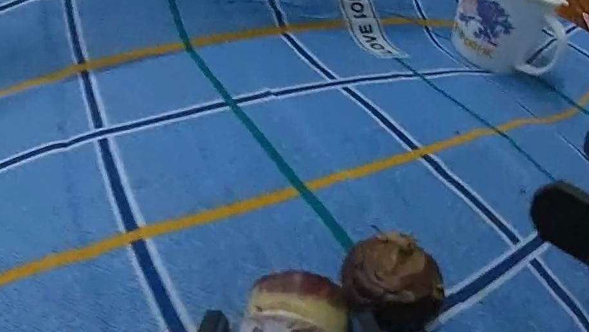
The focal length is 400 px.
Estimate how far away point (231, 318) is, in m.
0.13
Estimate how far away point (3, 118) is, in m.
0.20
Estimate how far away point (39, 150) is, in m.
0.18
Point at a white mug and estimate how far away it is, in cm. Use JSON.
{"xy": [500, 19], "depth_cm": 27.7}
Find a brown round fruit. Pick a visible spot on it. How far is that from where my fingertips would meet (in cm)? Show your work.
Where the fingertips would meet: pixel (286, 325), depth ≈ 13.1 cm
Brown round fruit: pixel (393, 281), depth ≈ 12.9 cm
Forward = object depth − fingertip depth = 12.9 − 13.1 = -0.2 cm
Right of the fingertips ≈ 3.6 cm
Down from the fingertips ≈ -1.5 cm
Total distance = √(forward² + right² + down²) = √((-0.2)² + 3.6² + (-1.5)²) = 3.9 cm
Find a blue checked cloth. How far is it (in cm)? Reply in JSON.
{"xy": [168, 168], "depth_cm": 18.0}
